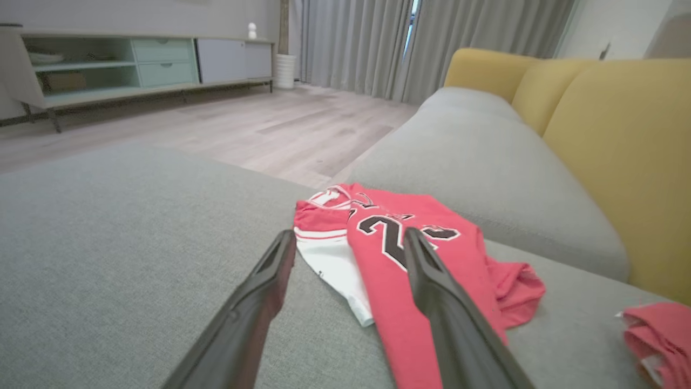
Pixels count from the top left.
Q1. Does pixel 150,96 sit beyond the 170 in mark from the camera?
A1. nope

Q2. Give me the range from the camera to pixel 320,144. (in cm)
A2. about 169 cm

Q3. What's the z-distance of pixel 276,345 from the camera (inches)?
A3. about 7 in

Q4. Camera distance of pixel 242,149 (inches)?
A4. about 58 in

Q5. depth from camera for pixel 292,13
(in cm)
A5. about 322 cm

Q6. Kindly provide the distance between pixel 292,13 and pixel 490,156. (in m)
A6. about 3.60 m

